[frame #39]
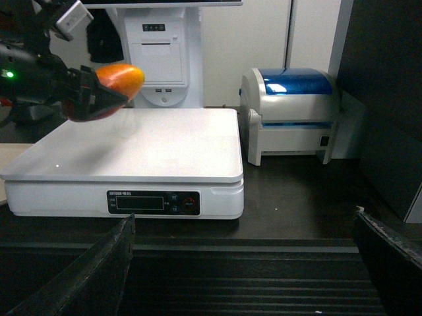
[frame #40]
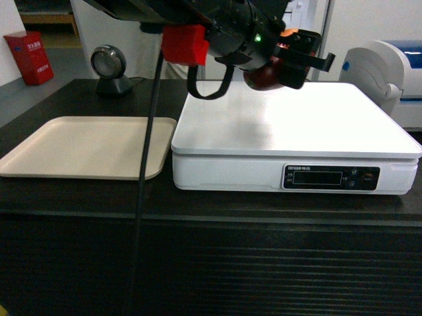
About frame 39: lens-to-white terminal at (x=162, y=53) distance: 585mm
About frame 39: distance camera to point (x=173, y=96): 659mm
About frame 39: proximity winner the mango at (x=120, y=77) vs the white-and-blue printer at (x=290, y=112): the mango
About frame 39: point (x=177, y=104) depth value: 678mm
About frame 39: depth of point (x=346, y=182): 505mm
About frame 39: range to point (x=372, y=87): 387mm
